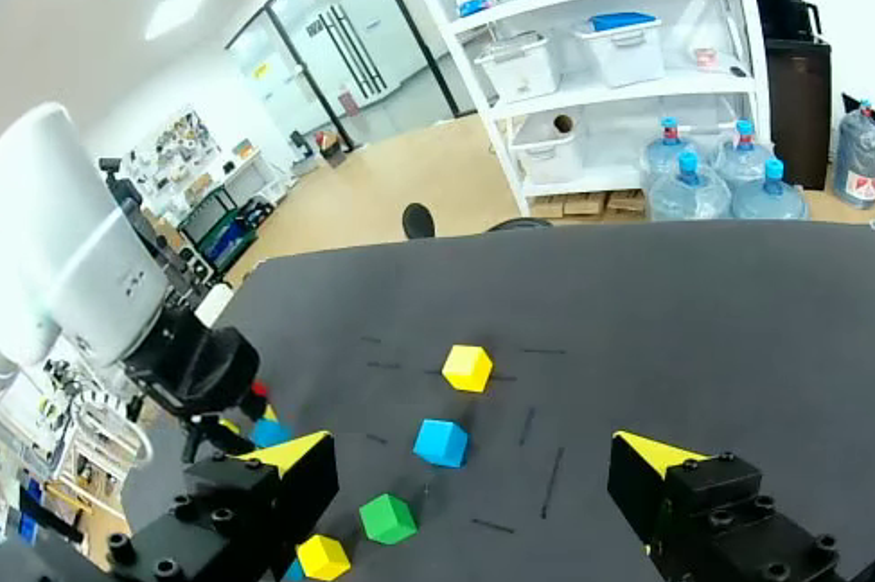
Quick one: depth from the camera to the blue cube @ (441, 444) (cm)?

around 28.2 centimetres

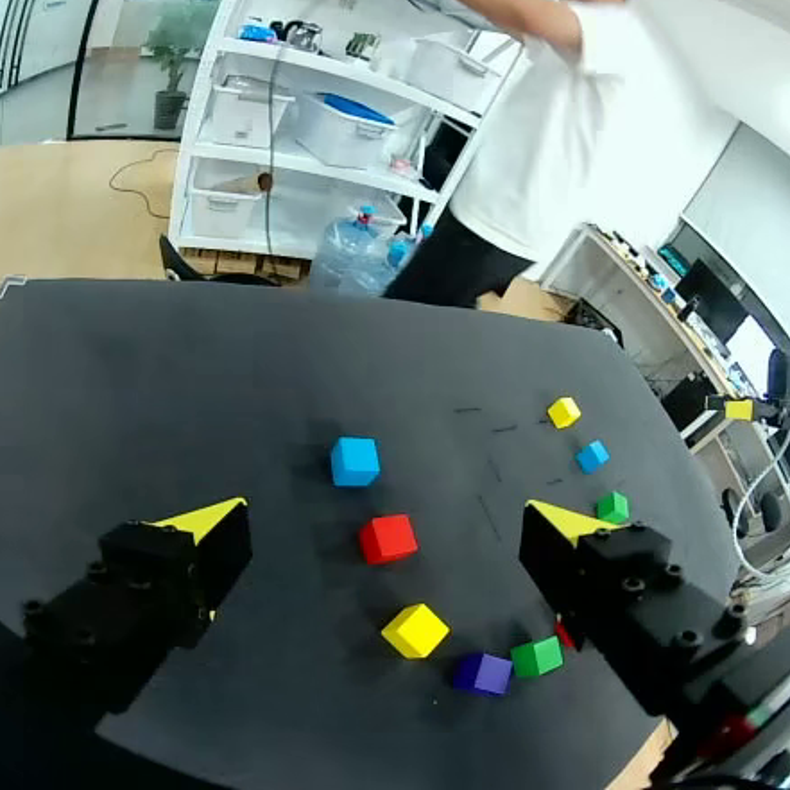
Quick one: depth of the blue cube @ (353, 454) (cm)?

around 29.1 centimetres

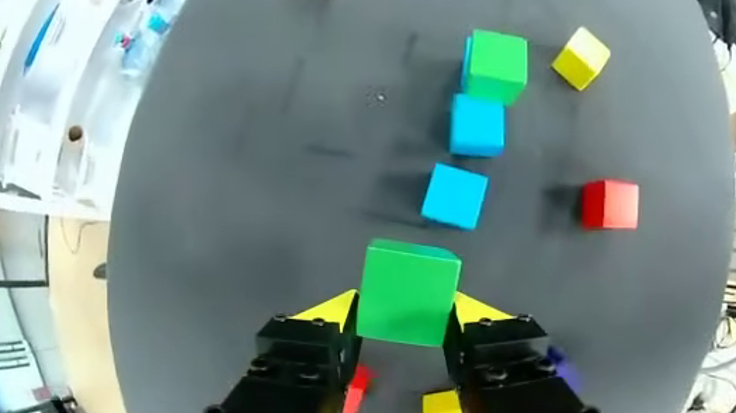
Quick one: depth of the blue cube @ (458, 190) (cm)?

around 15.8 centimetres

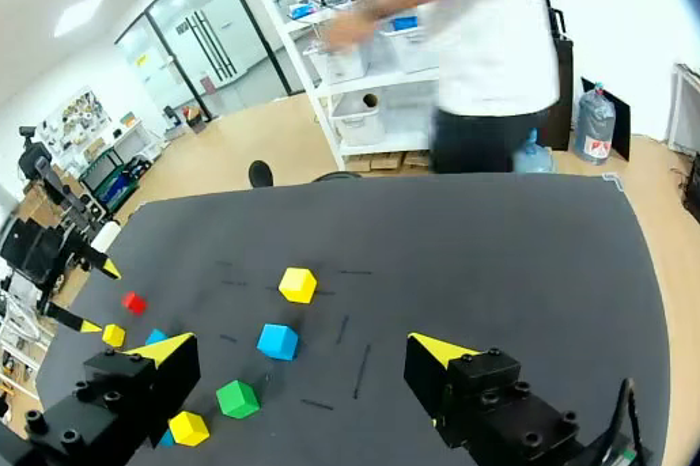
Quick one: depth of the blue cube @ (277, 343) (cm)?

around 28.1 centimetres

